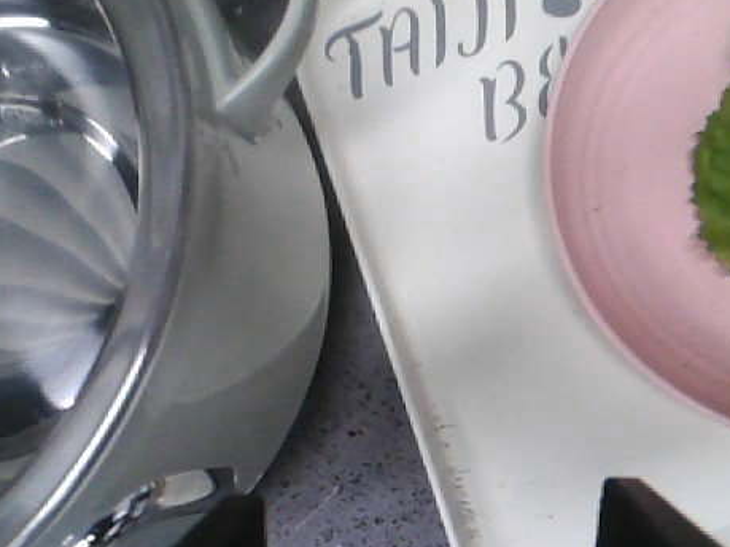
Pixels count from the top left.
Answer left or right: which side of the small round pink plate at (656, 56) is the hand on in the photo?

left

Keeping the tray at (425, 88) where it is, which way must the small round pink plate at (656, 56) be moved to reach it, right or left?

left

